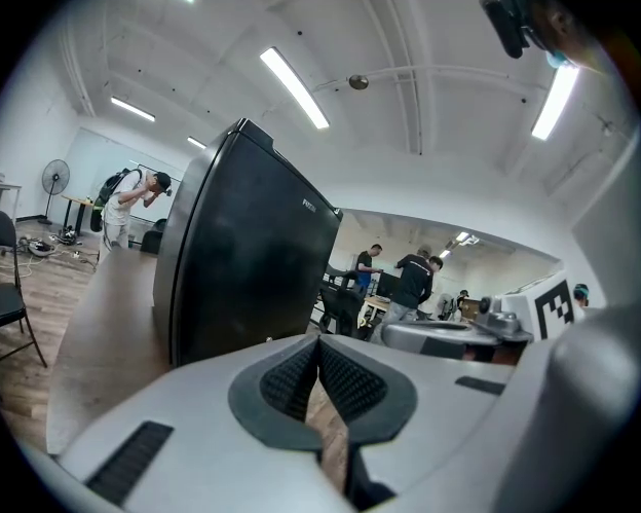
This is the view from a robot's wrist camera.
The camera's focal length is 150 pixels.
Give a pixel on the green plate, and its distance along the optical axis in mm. I can't answer that: there isn't a green plate in the photo.
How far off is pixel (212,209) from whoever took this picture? 191 millimetres.
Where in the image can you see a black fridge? (246,271)
